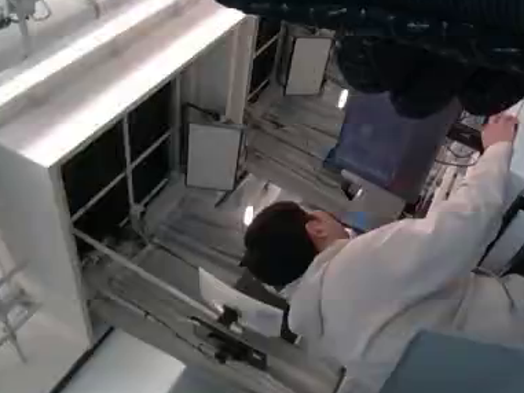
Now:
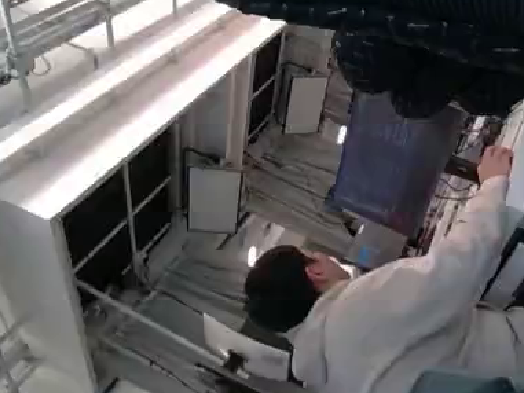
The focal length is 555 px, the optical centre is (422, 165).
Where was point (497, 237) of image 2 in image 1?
[498, 202]
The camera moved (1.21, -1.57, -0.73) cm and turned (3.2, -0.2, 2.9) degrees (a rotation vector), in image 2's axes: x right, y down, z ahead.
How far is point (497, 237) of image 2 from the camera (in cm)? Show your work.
Same point in image 1: (498, 202)
Lens distortion: small
Without the rotation = (498, 202) rotated by (-3.2, 0.2, -2.9) degrees = (503, 229)
Parallax in y = 229 − 237 = -8 px, too small to triangulate
Depth by eye ≈ 100.3 cm
